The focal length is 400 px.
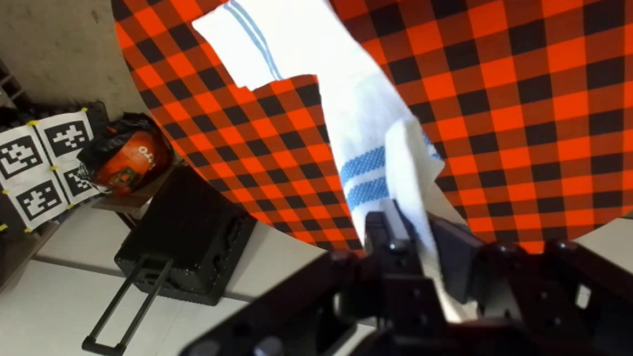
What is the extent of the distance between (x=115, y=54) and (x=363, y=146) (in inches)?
76.75

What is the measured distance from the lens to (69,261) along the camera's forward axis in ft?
6.857

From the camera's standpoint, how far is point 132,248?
1.664 meters

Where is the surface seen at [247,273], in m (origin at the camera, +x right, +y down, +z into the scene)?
(-0.305, 0.422, 1.786)

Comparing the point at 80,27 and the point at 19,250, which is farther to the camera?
the point at 19,250

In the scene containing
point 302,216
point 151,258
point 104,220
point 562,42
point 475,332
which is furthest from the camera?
point 104,220

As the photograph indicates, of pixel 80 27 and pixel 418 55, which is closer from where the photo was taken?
pixel 418 55

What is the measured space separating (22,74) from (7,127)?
39.4 centimetres

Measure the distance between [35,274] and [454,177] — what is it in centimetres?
220.8

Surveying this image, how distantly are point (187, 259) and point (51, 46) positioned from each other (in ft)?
3.947

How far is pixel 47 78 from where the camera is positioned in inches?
80.22

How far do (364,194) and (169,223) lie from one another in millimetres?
1682

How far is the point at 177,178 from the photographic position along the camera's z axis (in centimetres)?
190.3

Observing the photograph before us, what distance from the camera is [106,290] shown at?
1.928 metres

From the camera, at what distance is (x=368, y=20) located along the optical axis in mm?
561

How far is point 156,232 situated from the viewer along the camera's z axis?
1.700 meters

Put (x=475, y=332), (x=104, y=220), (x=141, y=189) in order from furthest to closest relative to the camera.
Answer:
1. (x=104, y=220)
2. (x=141, y=189)
3. (x=475, y=332)

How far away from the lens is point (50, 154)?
6.443 feet

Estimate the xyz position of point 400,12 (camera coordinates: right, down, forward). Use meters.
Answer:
(0.113, -0.221, 0.540)

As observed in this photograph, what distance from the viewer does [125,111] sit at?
2044mm

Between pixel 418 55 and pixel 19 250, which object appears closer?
pixel 418 55

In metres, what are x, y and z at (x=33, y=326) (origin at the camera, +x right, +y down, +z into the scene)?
(-1.288, 0.679, 1.867)

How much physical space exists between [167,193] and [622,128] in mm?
1709
